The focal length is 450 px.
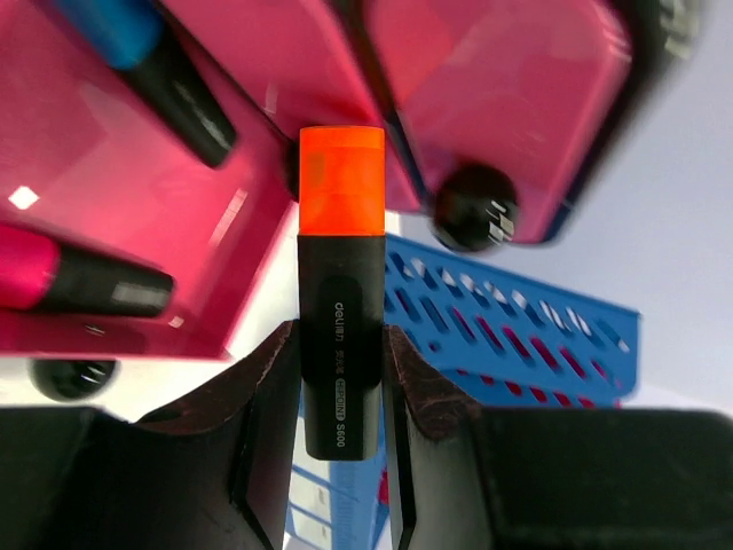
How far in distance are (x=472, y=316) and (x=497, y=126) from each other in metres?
0.35

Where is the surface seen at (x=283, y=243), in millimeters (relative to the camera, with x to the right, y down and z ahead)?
(-59, -29, 359)

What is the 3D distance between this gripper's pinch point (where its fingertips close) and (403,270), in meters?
0.35

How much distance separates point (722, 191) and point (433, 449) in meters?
0.52

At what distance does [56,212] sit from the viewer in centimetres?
16.9

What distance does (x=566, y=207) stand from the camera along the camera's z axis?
0.15 m

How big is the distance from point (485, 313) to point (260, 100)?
35.5 cm

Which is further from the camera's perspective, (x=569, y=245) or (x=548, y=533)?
(x=569, y=245)

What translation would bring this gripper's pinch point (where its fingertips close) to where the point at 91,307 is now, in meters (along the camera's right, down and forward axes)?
(-0.101, -0.005, 0.029)

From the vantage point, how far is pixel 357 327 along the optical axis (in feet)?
0.44

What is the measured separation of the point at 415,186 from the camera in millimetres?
181

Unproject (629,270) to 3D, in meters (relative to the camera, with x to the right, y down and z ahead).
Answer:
(0.342, -0.011, 0.562)

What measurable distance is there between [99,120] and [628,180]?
18.61 inches

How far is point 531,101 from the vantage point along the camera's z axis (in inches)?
3.87

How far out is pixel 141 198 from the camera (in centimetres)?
20.1

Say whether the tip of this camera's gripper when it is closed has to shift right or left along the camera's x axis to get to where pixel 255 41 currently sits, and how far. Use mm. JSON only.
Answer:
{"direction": "left", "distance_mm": 20}

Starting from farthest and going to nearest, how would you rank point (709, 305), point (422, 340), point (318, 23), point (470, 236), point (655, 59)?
point (709, 305) → point (422, 340) → point (470, 236) → point (318, 23) → point (655, 59)

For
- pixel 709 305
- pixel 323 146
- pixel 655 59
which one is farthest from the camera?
pixel 709 305

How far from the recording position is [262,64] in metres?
0.12

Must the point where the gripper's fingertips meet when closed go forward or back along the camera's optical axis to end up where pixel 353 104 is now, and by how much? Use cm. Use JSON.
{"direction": "back", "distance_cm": 2.1}

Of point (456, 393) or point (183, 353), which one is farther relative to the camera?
point (183, 353)

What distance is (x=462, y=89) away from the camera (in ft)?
0.34

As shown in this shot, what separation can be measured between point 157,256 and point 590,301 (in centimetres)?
42.7

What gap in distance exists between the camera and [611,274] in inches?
22.93

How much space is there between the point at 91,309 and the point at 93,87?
0.09 metres

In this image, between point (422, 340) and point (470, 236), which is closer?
point (470, 236)

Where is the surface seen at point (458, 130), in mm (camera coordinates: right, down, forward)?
(28, -41, 123)
